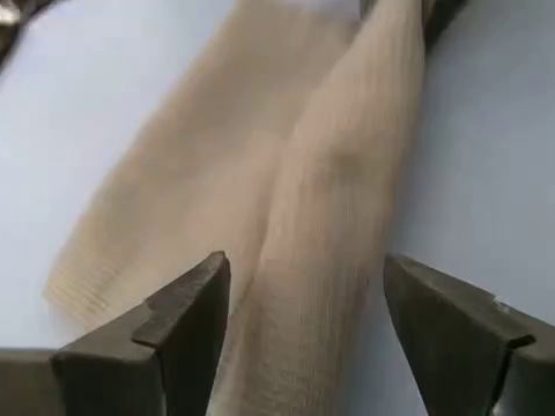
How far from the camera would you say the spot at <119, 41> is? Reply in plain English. The camera is 43.1 centimeters from the spot at <119, 41>.
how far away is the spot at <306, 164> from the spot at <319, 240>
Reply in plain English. It's about 3.2 centimeters.
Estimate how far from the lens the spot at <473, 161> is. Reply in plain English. I'd estimate 17.3 centimeters.
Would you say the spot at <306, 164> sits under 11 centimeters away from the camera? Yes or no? no
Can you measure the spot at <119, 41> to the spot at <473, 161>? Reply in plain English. I'd say 41.3 centimeters.
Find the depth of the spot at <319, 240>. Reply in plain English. It's 13.6 centimeters away.
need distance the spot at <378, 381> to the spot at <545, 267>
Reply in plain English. About 7.4 centimeters.
